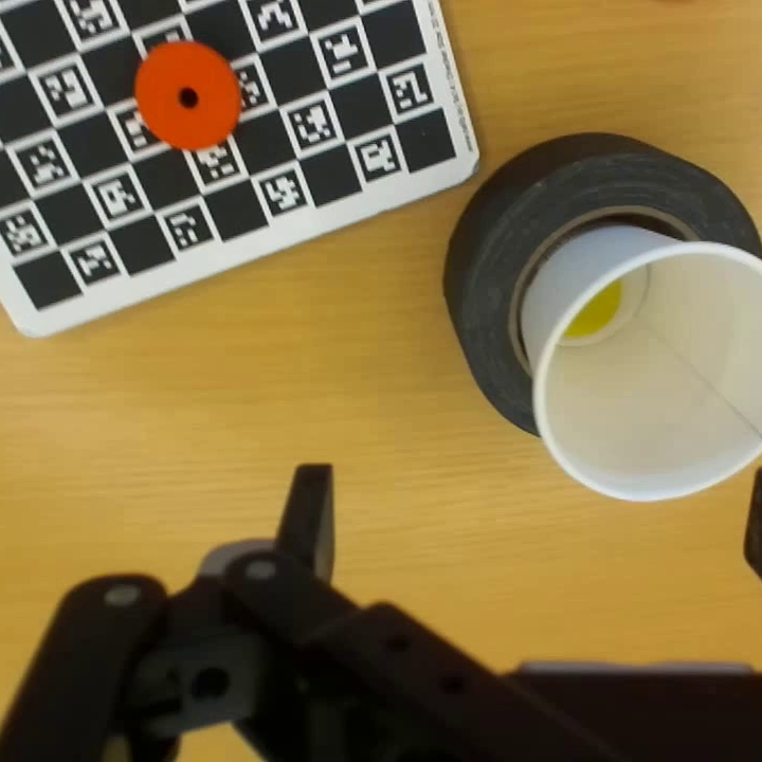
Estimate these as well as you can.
**Question:** Using top-left origin pixel coordinates, which of the white cup or the orange disc has the maximum vertical coordinate?
**Answer:** The white cup

**Question:** If your eyes travel up the frame, which of the orange disc or the white cup is the final one they meet?
**Answer:** The orange disc

**Question:** To swap the white cup and the orange disc, which way should someone at the camera slide the orange disc, right or left?
**Answer:** Right

**Question:** If a spotlight sweeping sideways lit the white cup first and then the orange disc, which way was it moving, left or right?
**Answer:** Left

**Question:** To tow the checkered board at pixel (101, 218) closer to the centre of the photo, which side of it should the rope be tied to, right or left?
**Answer:** Right

